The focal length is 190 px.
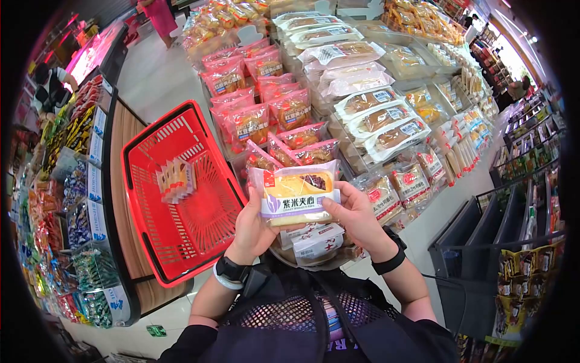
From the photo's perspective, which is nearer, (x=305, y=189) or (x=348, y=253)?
(x=305, y=189)

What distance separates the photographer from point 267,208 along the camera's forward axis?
0.288 m

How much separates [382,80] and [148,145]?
30.62 inches

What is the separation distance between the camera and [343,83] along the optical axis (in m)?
0.438

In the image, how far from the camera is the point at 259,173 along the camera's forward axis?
282 millimetres

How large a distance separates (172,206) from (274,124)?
0.485m

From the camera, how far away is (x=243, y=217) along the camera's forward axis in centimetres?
27.4

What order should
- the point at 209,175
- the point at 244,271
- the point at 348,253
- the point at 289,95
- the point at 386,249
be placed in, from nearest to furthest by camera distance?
the point at 386,249 < the point at 244,271 < the point at 348,253 < the point at 289,95 < the point at 209,175

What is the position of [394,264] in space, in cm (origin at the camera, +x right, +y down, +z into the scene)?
(18.0, 14.8, 25.8)

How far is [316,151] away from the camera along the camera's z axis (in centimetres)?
47.5

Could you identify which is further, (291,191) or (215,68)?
(215,68)

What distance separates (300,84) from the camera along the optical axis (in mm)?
527

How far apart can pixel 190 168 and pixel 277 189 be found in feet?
1.690

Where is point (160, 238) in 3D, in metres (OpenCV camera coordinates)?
(-0.382, 0.179, 0.431)

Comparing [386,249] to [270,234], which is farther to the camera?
[270,234]

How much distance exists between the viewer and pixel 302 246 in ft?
1.224

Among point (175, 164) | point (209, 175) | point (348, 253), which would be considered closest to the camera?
point (348, 253)

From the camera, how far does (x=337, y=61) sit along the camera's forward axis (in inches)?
17.19

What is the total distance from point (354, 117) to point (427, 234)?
1.408 metres

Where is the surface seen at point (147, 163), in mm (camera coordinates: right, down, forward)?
(-539, -55, 556)

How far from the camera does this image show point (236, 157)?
521 millimetres

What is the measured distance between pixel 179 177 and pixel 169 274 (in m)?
0.342

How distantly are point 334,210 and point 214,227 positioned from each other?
496mm
